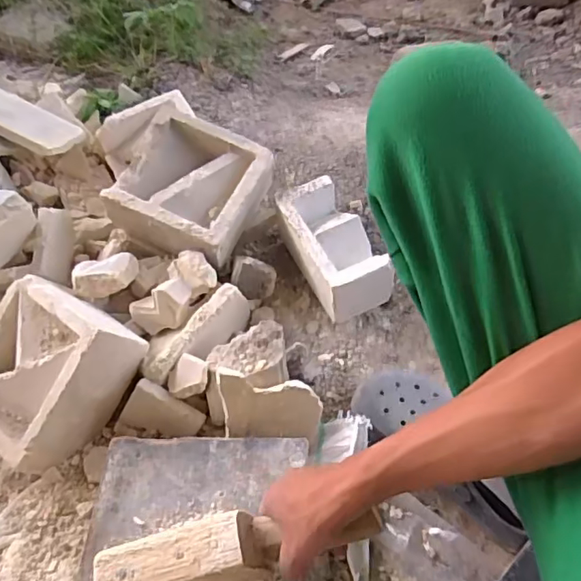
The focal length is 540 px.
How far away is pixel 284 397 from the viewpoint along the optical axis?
66.5 cm

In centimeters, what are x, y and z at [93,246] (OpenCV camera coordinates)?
(-32.9, -7.4, 90.6)

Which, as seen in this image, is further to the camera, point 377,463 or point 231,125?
point 231,125

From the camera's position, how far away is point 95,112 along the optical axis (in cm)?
108.1

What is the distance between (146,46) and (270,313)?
30.16 inches

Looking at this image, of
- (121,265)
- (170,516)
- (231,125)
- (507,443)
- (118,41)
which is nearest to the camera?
(507,443)

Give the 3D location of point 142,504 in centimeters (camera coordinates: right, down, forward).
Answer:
(-16.9, 24.4, 61.8)

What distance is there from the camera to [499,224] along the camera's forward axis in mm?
395

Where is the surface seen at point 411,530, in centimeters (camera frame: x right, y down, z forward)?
(14.0, 27.7, 62.5)

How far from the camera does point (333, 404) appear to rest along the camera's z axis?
2.448 feet

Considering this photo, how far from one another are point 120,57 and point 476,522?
1178 millimetres

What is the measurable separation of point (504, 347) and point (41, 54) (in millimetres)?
1252

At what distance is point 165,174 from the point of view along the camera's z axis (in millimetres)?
865

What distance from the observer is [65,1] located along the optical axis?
1265mm

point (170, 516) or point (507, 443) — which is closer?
point (507, 443)

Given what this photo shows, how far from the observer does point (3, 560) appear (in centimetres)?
63.6

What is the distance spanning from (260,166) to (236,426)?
392mm

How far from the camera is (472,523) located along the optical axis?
623 millimetres

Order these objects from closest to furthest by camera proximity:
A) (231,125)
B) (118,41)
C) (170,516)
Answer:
(170,516) < (231,125) < (118,41)

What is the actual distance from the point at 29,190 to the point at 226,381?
1.943 ft

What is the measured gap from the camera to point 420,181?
0.406 metres

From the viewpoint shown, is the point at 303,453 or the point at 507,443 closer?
the point at 507,443

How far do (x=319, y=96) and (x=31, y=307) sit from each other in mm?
850
